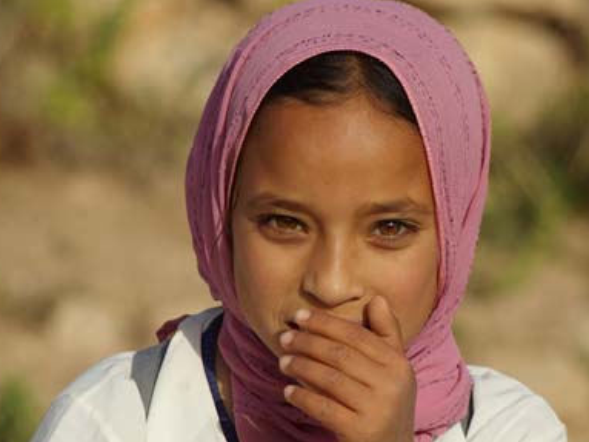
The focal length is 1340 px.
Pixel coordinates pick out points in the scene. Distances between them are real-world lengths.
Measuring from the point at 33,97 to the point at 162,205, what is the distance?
2.47 feet

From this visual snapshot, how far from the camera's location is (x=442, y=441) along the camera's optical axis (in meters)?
2.00

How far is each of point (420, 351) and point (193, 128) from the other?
14.3 feet

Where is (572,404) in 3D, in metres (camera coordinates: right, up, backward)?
(0.98, -0.64, -4.68)

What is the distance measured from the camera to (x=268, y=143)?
5.86ft

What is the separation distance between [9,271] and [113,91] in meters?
1.22

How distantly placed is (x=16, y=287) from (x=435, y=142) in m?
3.63

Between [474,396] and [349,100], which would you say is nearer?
[349,100]

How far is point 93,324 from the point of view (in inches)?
188

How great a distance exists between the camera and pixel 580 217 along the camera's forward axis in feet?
20.4

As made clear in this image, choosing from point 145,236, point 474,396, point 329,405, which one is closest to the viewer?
point 329,405

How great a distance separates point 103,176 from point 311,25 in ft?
14.4

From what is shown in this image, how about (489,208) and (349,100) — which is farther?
(489,208)

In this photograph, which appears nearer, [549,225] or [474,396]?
[474,396]

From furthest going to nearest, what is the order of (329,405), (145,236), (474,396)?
1. (145,236)
2. (474,396)
3. (329,405)

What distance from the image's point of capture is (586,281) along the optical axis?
5801mm

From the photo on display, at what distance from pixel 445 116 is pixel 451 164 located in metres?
0.07

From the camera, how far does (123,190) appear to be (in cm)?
610

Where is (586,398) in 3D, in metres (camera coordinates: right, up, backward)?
(1.04, -0.63, -4.73)

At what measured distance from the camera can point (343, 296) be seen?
171cm

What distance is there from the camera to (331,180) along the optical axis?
173 centimetres

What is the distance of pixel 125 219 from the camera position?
19.3 feet

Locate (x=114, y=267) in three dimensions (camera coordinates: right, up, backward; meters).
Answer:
(-0.74, -0.19, -5.49)
